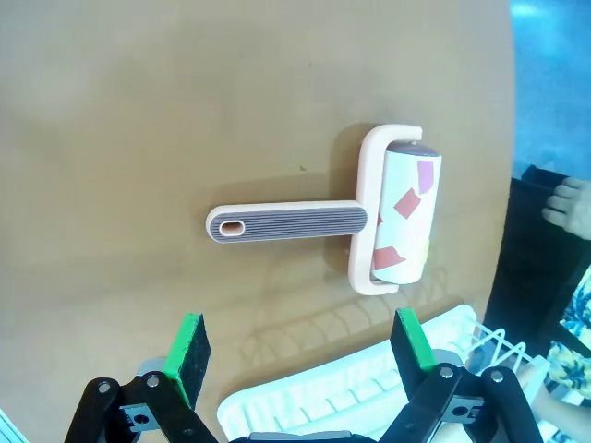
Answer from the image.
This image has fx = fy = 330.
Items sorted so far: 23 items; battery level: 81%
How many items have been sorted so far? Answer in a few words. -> 23 items
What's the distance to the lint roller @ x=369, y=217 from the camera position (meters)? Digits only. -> 0.240
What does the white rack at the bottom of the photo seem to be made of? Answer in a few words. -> Plastic or coated wire
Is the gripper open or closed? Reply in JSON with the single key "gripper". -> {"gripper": "open"}
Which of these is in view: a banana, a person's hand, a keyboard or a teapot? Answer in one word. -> Hand
